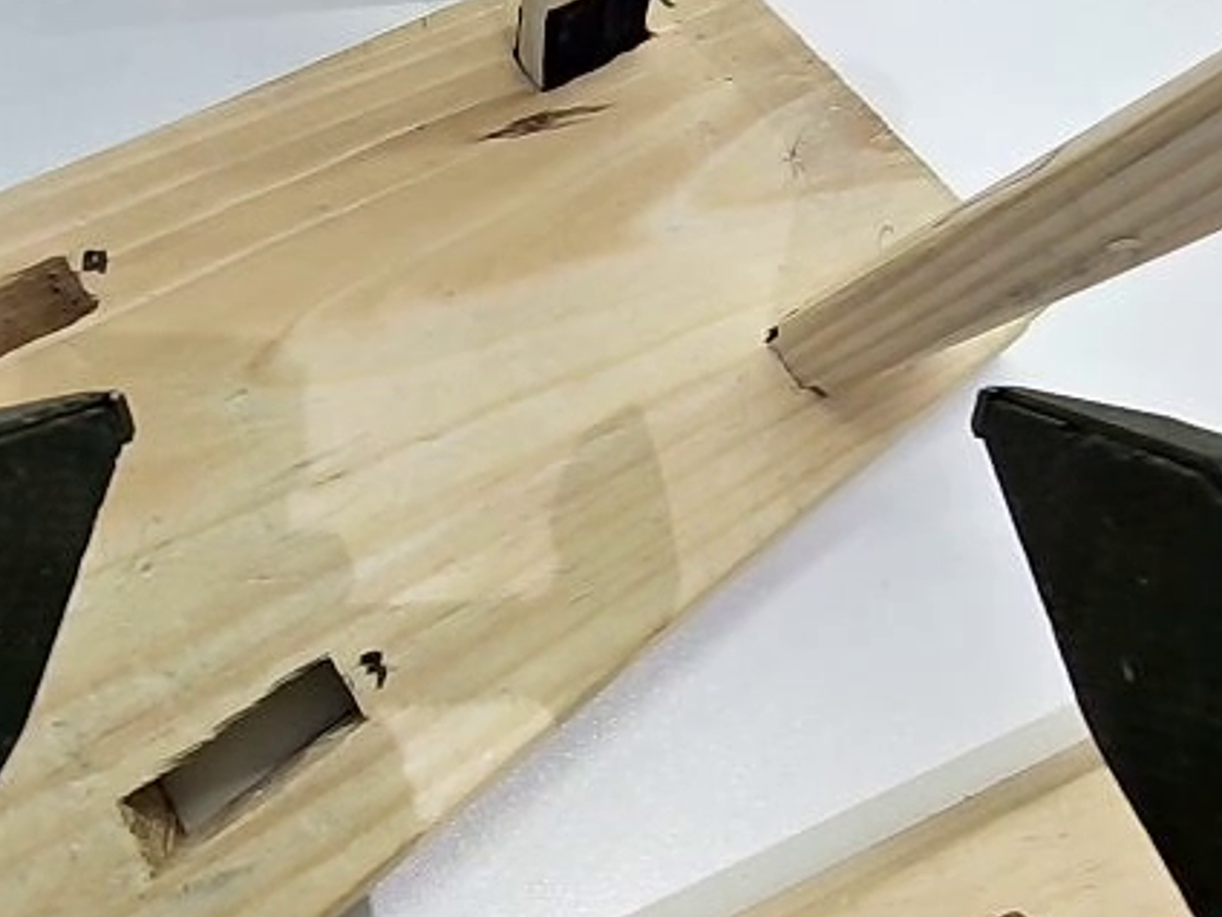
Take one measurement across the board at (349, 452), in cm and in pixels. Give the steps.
Real size ≈ 14.3 cm
Endpoints: (199, 113), (493, 775)
Size in pixels = √((493 − 199)² + (775 − 113)²) = 724 px
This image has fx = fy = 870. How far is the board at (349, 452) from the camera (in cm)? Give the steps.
Depth = focal length × real size ÷ size in pixels = 870 × 14.3 ÷ 724 = 17.2 cm
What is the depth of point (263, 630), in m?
0.144
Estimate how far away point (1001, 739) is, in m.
0.181
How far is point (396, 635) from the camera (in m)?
0.147
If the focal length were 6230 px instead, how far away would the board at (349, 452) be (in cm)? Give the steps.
Depth = focal length × real size ÷ size in pixels = 6230 × 14.3 ÷ 724 = 123.1 cm
